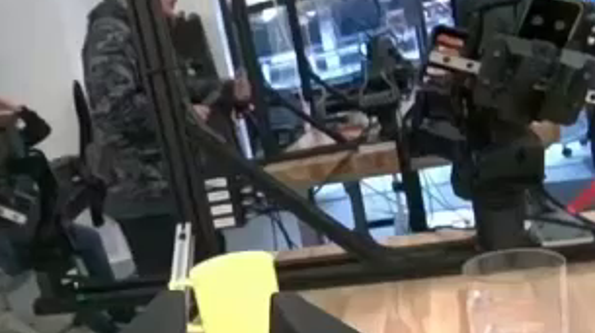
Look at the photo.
Prompt: What's the depth of the surface at (555, 199) in this frame?
1) 49.7 in
2) 32.5 in
Response: 2)

Prompt: Could you tell me how far apart the surface at (26, 20) and the surface at (387, 295) really are?
1) 144.3 in
2) 80.6 in
Response: 1)

Prompt: What's the difference between how far the surface at (307, 254) is and how far the surface at (387, 295) is from the camera?
1) 25.0 in
2) 12.0 in
3) 5.8 in
4) 52.1 in
Response: 3)

Prompt: What's the additional depth of the surface at (26, 20) compared with the surface at (295, 316)?
1) 228.7 in
2) 144.4 in
Response: 2)

Prompt: Range to the surface at (272, 281)?
1) 25.1 in
2) 39.3 in
3) 10.2 in
4) 16.0 in
Response: 1)

